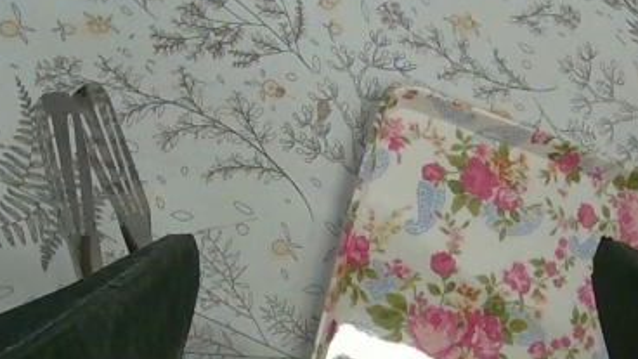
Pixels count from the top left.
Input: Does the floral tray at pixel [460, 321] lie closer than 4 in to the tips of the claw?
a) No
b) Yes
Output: a) No
